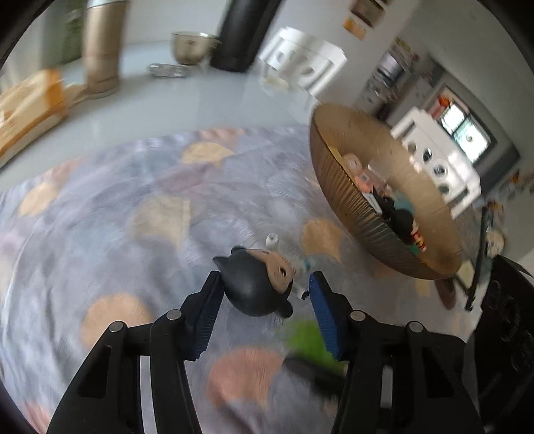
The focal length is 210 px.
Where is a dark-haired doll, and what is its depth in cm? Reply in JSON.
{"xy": [256, 277], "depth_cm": 9.9}
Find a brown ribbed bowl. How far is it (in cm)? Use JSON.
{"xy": [340, 127], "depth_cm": 26.5}
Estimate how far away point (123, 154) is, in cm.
16.2
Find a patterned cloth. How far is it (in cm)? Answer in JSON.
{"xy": [119, 232], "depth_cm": 12.7}
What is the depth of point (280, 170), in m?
0.226
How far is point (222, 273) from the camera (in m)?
0.107
